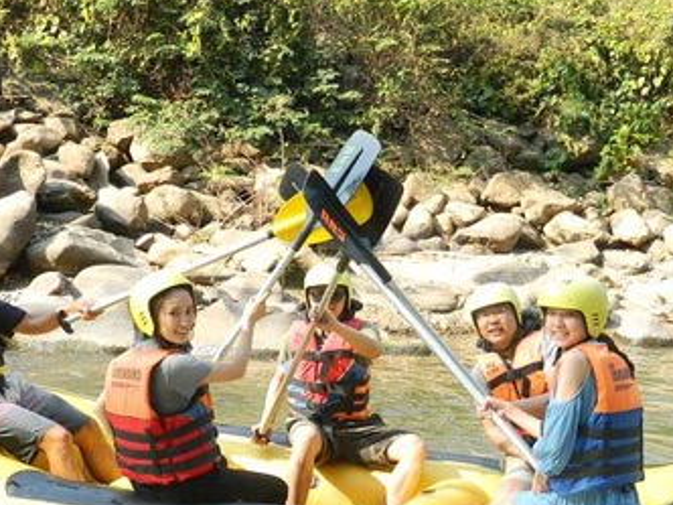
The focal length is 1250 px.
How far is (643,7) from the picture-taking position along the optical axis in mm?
13711

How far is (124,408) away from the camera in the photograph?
3.98 meters

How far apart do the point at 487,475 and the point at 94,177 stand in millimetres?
7425

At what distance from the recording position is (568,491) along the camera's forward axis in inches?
142

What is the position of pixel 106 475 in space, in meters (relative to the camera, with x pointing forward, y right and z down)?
(4.94, -0.90, 0.87)

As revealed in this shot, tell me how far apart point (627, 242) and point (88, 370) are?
5.32 m

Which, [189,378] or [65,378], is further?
[65,378]

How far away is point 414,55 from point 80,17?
3.40 meters

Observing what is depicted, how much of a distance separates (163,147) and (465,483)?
7.69 m

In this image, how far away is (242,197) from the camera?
11444 millimetres

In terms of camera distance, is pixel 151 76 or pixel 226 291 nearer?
pixel 226 291

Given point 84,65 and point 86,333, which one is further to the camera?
point 84,65

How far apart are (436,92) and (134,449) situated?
9.27 m

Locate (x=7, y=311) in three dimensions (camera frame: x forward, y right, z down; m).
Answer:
(4.96, -1.27, 0.23)

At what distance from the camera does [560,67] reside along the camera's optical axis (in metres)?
13.0

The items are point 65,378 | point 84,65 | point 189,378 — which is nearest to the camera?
point 189,378

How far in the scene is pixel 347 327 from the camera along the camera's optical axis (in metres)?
4.58

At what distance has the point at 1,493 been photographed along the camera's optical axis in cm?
429

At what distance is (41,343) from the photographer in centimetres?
875

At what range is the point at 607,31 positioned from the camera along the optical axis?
13219 mm

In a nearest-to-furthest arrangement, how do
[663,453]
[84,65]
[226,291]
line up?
[663,453]
[226,291]
[84,65]

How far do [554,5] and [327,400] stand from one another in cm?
991

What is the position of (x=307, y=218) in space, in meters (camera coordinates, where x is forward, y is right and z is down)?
(4.77, -0.11, -0.13)
